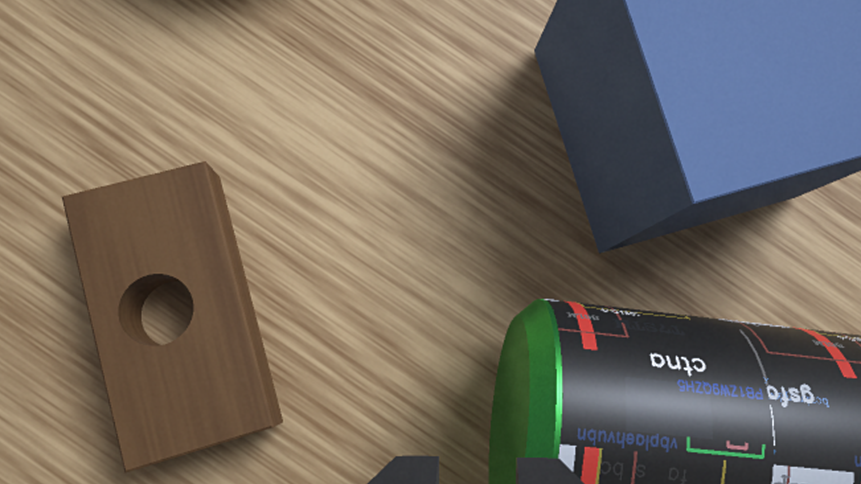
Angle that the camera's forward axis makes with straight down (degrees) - 10°
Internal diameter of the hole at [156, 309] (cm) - 1.6 centimeters
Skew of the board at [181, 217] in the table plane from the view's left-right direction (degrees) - 74°
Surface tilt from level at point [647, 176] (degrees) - 90°
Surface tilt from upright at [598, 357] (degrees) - 58°
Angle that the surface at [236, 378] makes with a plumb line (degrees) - 90°
